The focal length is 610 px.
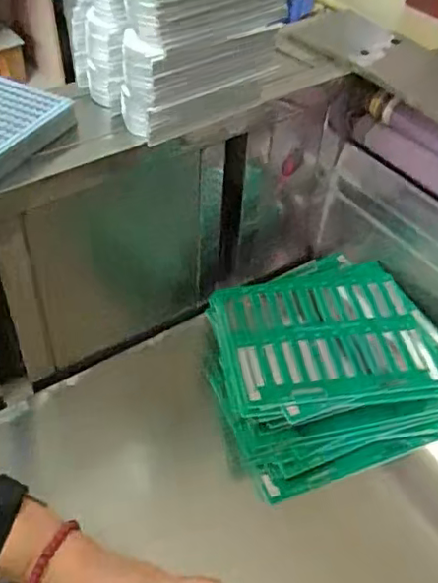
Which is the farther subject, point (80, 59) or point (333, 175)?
point (333, 175)

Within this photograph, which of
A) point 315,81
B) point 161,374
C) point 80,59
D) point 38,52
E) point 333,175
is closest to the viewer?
point 80,59

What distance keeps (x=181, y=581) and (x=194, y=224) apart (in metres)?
0.41

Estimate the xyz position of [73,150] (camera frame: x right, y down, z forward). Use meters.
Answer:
(-0.134, -0.130, 0.542)

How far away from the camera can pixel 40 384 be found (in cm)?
70.4

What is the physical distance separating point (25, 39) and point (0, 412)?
224.4 cm

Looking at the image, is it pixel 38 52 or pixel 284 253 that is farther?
pixel 38 52

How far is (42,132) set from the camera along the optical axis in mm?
513

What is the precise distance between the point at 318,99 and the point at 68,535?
1.650ft

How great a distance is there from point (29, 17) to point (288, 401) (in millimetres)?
2194

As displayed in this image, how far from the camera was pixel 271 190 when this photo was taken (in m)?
0.73

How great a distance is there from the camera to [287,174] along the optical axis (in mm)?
713

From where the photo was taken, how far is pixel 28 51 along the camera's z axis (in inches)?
100.73

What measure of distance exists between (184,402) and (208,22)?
556mm

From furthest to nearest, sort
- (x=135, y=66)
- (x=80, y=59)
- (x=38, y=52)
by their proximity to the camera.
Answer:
(x=38, y=52) → (x=80, y=59) → (x=135, y=66)

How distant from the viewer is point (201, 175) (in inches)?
25.82

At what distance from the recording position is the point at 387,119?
681 millimetres

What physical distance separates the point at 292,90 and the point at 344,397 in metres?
0.33

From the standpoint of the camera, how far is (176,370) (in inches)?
33.57

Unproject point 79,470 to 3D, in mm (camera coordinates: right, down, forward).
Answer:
(-207, 262, 920)

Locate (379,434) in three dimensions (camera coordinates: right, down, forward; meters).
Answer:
(0.167, 0.147, 0.666)

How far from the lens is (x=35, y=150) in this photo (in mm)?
514

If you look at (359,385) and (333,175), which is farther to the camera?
(333,175)
